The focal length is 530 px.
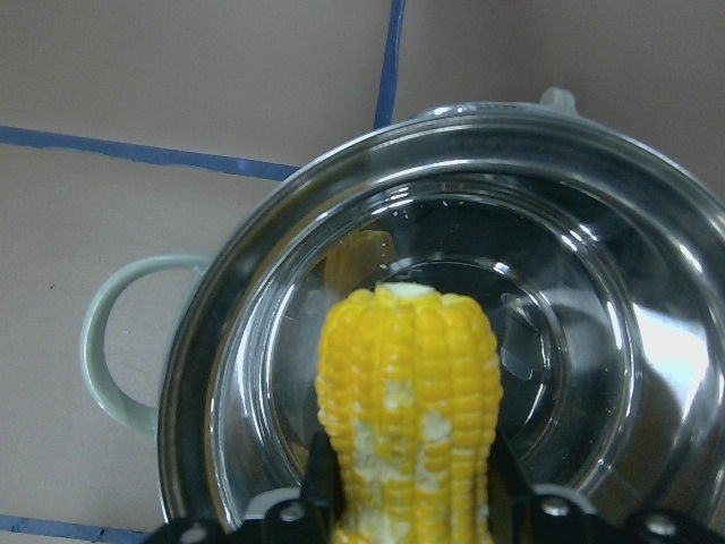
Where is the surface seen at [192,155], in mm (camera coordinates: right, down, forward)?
(-103, -70, 312)

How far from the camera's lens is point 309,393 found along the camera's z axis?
0.27m

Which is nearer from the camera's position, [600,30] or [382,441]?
[382,441]

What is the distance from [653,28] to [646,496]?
0.860ft

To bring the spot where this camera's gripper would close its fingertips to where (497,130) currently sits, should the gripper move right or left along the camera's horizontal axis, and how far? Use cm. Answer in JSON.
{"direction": "right", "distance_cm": 3.5}

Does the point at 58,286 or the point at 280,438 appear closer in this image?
the point at 280,438

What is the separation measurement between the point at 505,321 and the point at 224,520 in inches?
8.17

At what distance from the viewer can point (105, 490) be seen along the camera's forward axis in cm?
32.7

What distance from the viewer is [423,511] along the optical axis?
0.14m

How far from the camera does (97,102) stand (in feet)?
1.01

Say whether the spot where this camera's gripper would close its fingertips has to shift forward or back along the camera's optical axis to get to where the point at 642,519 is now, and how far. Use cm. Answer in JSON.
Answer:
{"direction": "back", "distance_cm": 5.0}

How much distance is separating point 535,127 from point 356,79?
15.2 cm

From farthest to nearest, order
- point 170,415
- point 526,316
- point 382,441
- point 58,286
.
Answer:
point 58,286, point 526,316, point 170,415, point 382,441

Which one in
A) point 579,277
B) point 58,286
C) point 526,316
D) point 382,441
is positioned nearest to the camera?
point 382,441

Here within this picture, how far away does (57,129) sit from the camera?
30.9cm

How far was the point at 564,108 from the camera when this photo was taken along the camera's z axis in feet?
0.70

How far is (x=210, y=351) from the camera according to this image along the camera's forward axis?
0.631 feet

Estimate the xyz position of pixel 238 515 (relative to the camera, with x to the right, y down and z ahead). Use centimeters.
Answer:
(-3.2, 6.1, 13.2)

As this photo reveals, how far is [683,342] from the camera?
233 mm

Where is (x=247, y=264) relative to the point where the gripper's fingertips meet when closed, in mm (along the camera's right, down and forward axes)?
(-55, -61, 28)

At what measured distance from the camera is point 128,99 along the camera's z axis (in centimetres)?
30.8

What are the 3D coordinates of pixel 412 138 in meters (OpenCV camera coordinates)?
(0.017, -0.048, 0.186)

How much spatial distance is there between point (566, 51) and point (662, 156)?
152 millimetres

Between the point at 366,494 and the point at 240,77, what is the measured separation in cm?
25.1

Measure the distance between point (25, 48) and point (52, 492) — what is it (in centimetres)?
26.9

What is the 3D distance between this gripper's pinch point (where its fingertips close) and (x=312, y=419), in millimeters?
113

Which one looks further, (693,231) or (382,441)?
(693,231)
